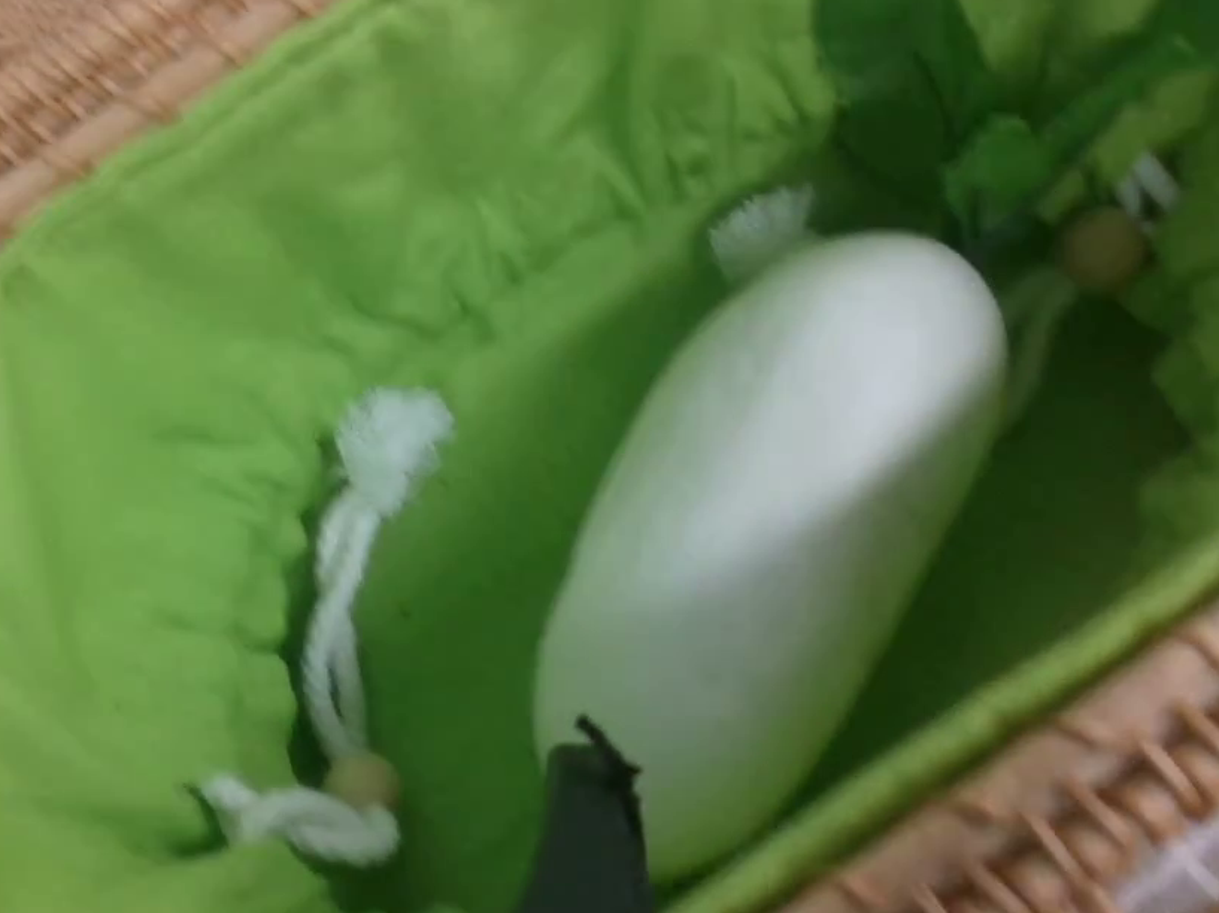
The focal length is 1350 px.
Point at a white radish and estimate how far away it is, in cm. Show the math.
Pixel: (815, 427)
Endpoints: (636, 763), (919, 238)
Size in pixels = √((919 - 636)² + (763 - 238)²) = 596 px
Real size ≈ 9.5 cm
Depth = focal length × real size / size in pixels = 1350 × 9.5 / 596 = 21.5 cm
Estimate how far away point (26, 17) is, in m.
0.32
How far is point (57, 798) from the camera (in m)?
0.19
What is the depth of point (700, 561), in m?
0.20
